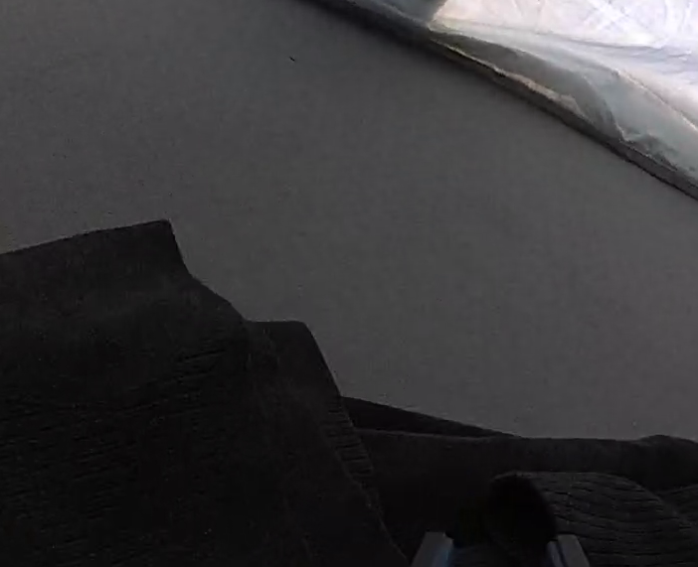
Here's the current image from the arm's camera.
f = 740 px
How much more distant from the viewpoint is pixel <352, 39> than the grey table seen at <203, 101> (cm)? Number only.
10.1
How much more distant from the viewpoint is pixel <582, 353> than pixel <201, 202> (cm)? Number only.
4.9
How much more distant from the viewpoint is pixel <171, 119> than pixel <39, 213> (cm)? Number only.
6.5
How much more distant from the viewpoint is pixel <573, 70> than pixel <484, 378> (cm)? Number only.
17.8
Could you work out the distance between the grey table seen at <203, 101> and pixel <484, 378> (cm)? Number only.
19.2
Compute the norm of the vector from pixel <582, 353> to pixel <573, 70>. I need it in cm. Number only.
23.8
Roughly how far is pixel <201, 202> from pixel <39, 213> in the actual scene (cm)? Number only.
7.2
